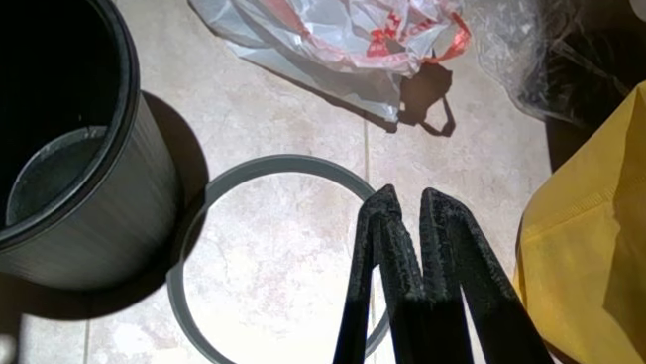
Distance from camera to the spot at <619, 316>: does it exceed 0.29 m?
yes
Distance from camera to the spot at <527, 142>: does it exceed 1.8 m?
no
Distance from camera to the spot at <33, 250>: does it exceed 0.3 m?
yes
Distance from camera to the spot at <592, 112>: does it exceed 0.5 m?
yes
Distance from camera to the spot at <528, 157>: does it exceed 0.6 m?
yes
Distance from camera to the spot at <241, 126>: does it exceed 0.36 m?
yes
